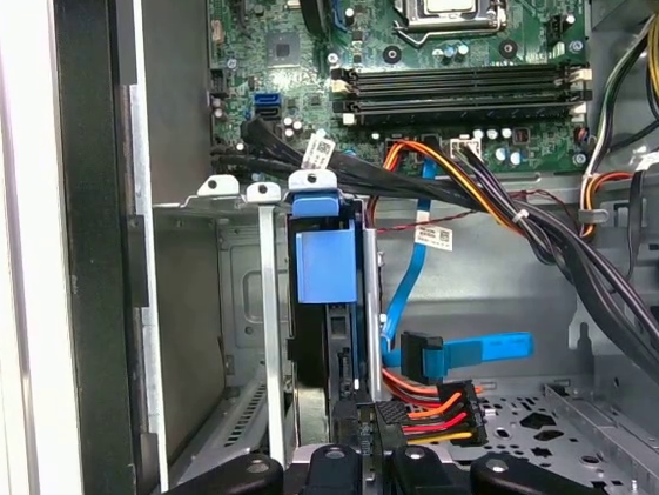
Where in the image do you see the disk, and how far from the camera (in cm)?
(316,361), 17.6 cm

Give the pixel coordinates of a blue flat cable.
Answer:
[469,348]

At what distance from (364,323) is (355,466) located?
0.076 m

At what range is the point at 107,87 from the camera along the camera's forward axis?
0.154 metres

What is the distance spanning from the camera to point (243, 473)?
0.102 metres

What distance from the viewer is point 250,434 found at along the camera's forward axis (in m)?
0.235

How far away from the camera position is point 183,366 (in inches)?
9.30

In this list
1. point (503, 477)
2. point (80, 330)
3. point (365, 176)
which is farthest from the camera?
point (365, 176)

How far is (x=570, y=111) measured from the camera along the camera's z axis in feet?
0.922

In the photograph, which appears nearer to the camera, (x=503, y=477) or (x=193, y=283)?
(x=503, y=477)

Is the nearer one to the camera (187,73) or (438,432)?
(438,432)

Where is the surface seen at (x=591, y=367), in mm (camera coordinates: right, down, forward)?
(183, 84, 320)

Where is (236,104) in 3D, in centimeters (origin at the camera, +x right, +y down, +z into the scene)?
(-6.2, -9.5, 30.9)

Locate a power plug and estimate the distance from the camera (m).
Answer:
[431, 413], 0.176 m

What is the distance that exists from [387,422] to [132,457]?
8.8 centimetres

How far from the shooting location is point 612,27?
300mm

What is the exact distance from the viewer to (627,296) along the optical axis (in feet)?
0.702

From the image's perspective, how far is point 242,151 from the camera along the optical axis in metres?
0.299

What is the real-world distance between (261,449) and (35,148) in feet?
0.897

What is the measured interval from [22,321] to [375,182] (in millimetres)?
285
